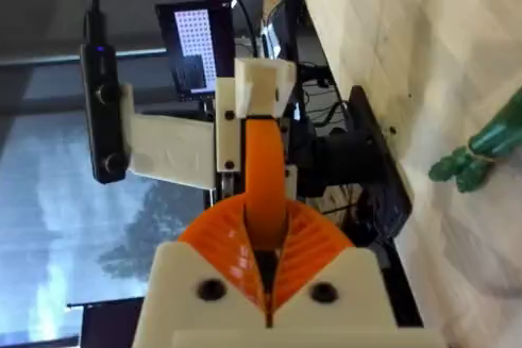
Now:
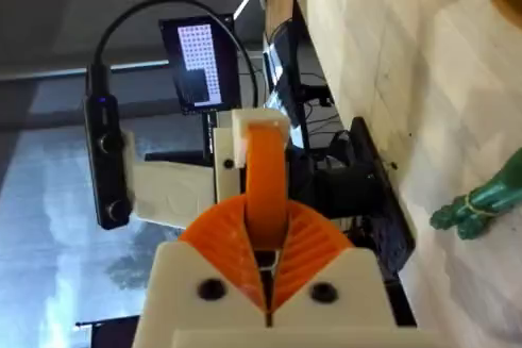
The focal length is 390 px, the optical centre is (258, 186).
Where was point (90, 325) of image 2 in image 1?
[82, 306]
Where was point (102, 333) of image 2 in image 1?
[94, 315]
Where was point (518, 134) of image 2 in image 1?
[520, 76]
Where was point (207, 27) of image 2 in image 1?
[205, 12]
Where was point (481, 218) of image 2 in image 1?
[480, 166]
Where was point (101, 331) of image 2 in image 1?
[93, 312]
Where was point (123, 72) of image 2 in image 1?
[120, 59]
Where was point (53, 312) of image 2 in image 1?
[44, 294]
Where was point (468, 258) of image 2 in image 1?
[465, 213]
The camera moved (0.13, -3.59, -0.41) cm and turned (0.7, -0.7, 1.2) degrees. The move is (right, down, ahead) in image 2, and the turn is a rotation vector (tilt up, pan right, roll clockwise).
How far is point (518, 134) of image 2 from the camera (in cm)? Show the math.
Match in image 1: (520, 76)
Lens distortion: small
Without the rotation = (520, 76) rotated by (-0.7, 0.7, -1.2) degrees = (524, 75)
Shift in y = 75 - 134 = -59 px
Pixels from centre = 75 - 186 = -111 px
Depth = (focal length * move down - pixels from centre * move ahead) / shift = (390 * (-3.59) - (-111) * (-0.41)) / (-59) = (-1400.1 - 45.51) / (-59) = -1445.61 / (-59) = 24.5 cm
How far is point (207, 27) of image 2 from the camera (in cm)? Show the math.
Match in image 1: (205, 12)
Lens distortion: small
Without the rotation = (205, 12) rotated by (-0.7, 0.7, -1.2) degrees = (207, 19)
Shift in y = 19 - 27 = -8 px, too small to triangulate
Estimated depth ≈ 182.0 cm
